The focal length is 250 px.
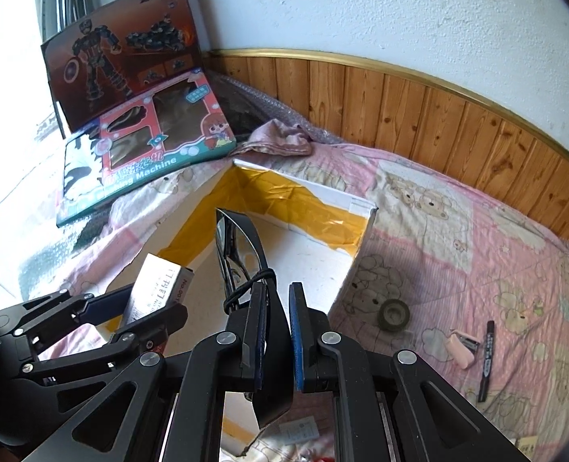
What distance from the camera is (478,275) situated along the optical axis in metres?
0.34

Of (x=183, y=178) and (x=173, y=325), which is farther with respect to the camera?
(x=183, y=178)

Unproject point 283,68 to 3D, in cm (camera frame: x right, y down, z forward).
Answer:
(0.0, -40.5, 52.5)

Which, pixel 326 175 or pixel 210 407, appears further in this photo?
pixel 326 175

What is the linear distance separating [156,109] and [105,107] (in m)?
0.18

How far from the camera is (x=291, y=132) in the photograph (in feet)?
1.93

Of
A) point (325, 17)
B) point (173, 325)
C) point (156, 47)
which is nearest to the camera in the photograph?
point (173, 325)

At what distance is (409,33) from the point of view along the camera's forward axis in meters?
0.32

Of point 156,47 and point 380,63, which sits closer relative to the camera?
point 380,63

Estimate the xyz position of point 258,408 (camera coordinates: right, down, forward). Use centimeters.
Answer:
(-1.0, 7.4, 8.4)

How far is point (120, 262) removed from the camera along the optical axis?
391 mm

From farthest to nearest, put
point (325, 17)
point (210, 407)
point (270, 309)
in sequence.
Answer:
point (325, 17)
point (270, 309)
point (210, 407)

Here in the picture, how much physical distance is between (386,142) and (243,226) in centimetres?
50.9

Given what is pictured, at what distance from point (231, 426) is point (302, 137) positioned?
61.3 centimetres

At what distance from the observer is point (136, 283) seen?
149mm

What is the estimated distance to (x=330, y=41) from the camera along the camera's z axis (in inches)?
16.57

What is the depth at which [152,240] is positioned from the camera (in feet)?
0.92

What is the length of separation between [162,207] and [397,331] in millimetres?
459

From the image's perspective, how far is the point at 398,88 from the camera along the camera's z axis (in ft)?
1.39

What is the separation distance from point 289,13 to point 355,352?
2.069 ft

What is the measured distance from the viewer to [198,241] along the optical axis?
1.195 feet

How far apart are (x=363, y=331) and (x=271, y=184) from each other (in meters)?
0.25

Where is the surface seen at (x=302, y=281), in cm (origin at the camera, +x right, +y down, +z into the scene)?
(2.7, 7.5, 36.2)
